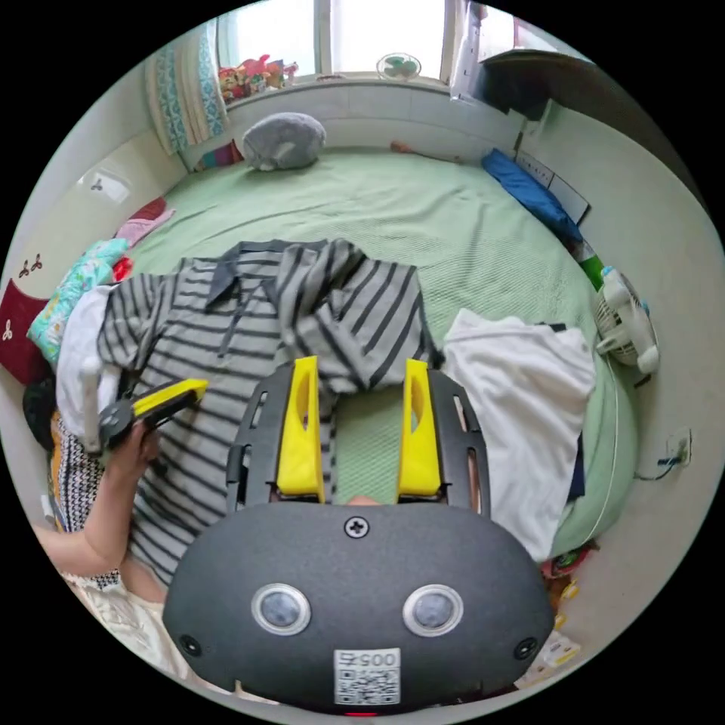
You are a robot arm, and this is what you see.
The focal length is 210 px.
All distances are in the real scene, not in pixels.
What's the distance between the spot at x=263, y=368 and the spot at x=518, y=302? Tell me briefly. About 0.533 metres, straight-line.
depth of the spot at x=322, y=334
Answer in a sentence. I'd say 0.294 metres.
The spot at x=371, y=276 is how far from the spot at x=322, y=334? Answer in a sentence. My estimate is 0.182 metres.
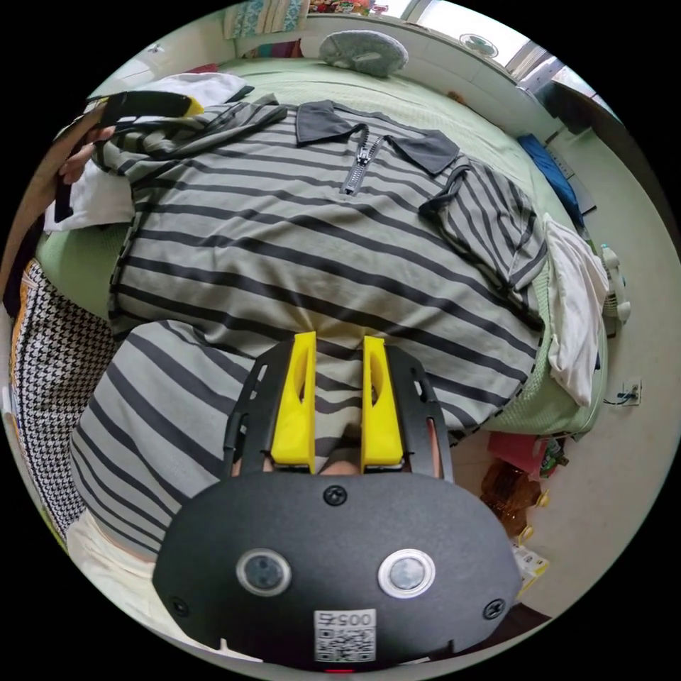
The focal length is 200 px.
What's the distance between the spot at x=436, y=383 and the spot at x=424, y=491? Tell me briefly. About 0.167 metres, straight-line.
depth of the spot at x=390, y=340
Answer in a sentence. I'd say 0.184 metres.
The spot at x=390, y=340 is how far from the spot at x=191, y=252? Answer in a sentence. My estimate is 0.227 metres.
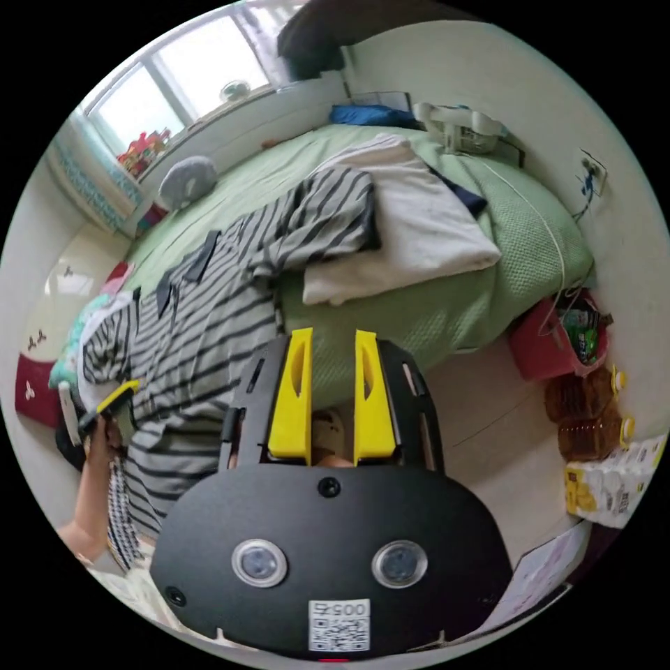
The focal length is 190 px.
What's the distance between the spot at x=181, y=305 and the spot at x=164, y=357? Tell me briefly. About 0.135 metres, straight-line.
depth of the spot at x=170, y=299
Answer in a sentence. I'd say 0.414 metres.
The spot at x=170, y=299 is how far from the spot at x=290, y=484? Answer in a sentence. My estimate is 0.595 metres.
